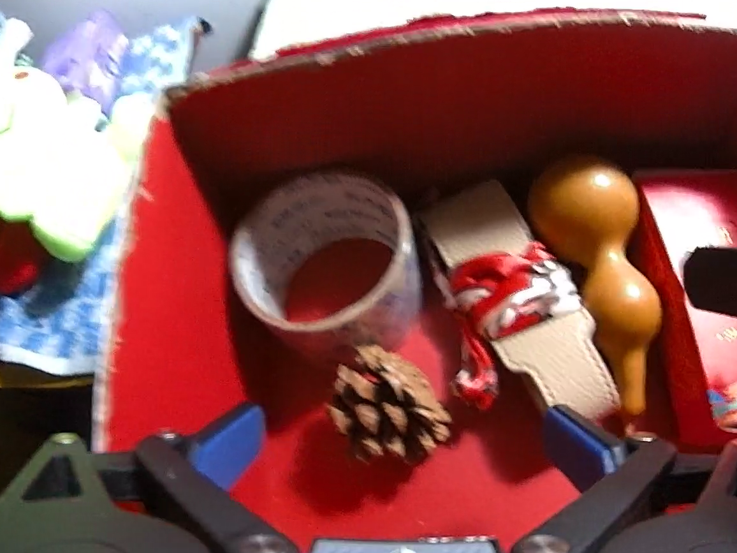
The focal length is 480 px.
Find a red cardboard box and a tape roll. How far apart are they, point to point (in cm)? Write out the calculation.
Red cardboard box: pixel (447, 103), depth ≈ 18.8 cm
Tape roll: pixel (320, 210), depth ≈ 24.0 cm
Gap in the image plane ≈ 7.2 cm
Depth gap = 24.0 − 18.8 = 5.2 cm
Total distance = √(gap in the image plane² + depth gap²) = √(7.2² + 5.2²) = 8.9 cm
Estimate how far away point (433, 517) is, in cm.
20.4
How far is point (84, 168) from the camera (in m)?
0.28
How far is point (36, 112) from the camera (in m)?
0.25
